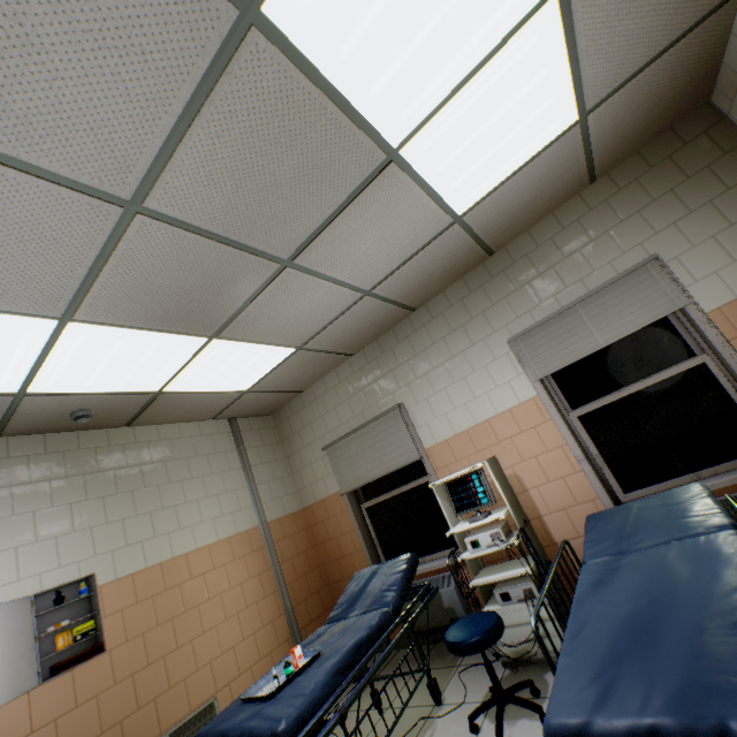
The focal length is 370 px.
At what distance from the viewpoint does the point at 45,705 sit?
2.63 meters

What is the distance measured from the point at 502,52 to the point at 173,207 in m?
1.84

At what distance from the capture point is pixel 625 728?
38.1 inches

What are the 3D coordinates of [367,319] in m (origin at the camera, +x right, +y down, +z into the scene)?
(-0.01, -0.53, 3.96)

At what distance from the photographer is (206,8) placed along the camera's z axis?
127 centimetres

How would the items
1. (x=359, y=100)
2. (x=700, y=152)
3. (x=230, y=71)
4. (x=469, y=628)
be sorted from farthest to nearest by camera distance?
1. (x=700, y=152)
2. (x=469, y=628)
3. (x=359, y=100)
4. (x=230, y=71)

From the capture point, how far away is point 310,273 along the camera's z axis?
286 centimetres

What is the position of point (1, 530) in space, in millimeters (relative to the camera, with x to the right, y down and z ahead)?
(-2887, 1273, 2900)

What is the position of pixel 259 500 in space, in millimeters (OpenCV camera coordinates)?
(-1380, 1672, 4672)

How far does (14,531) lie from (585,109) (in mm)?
5250

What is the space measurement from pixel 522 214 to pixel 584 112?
90cm

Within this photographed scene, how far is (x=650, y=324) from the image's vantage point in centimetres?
318

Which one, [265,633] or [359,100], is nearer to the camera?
[359,100]

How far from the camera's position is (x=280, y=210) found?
2178 mm

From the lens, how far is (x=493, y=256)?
3.79m

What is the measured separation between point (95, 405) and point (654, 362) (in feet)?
16.2

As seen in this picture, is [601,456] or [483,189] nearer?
[483,189]

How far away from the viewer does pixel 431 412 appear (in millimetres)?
4109

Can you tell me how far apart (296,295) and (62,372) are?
5.94 feet

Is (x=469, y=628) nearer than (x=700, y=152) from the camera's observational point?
Yes

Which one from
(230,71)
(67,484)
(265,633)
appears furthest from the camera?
(265,633)

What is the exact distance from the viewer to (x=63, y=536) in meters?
3.16

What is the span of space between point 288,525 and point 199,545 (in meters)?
1.20
